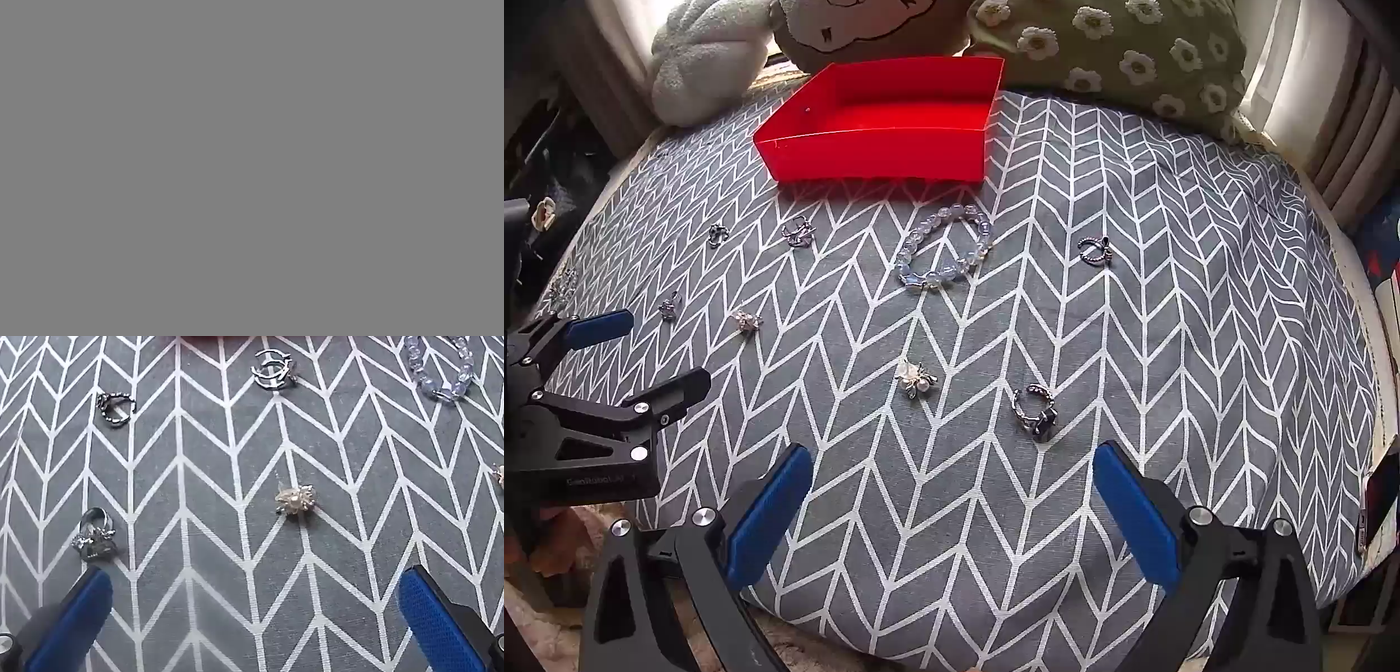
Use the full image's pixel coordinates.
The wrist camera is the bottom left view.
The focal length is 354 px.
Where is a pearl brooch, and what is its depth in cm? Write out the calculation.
Location: (295, 499)
Edges: (276, 503), (315, 500)
Size in the image = sqrt((315 - 276)**2 + (503 - 500)**2) = 39 px
True size ~ 1.8 cm
Distance = focal length * true size / size in the image = 354 * 1.8 / 39 = 16.3 cm
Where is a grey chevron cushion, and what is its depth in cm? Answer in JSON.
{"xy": [194, 633], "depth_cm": 14.8}
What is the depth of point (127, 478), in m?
0.183
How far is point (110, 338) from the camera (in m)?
0.232
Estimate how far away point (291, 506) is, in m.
0.161
